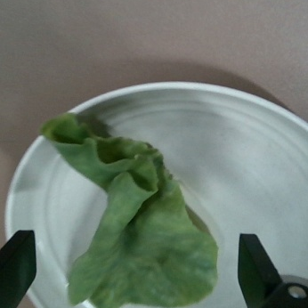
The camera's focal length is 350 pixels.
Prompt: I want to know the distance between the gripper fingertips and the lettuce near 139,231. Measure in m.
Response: 0.011 metres

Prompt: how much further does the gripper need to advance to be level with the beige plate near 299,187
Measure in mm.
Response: 19 millimetres

